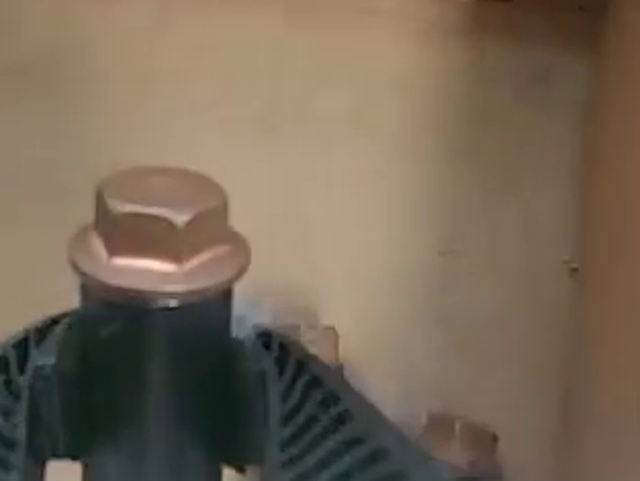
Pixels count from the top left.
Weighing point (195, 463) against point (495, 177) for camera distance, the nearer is point (195, 463).
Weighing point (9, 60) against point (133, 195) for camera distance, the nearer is point (133, 195).
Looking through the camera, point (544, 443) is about 0.210 meters away.
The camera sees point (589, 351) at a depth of 0.197 meters.
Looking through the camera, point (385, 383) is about 0.216 meters away.
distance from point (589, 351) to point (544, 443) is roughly 0.026 meters
